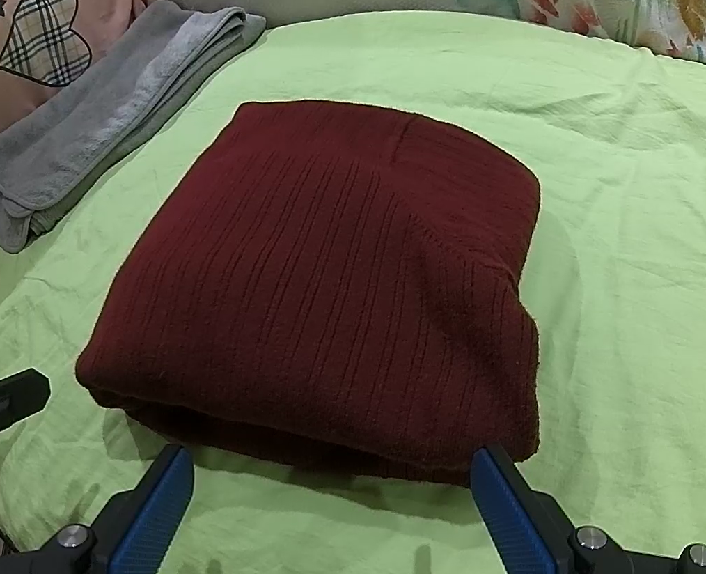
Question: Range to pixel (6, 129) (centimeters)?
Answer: 47.5

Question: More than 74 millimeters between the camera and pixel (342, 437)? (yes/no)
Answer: Yes.

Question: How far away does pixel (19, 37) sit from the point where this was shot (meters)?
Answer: 0.415

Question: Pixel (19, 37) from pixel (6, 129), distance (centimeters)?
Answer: 15.1

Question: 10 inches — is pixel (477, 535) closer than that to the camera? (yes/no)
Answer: Yes.

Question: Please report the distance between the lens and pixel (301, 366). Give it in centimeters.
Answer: 15.8

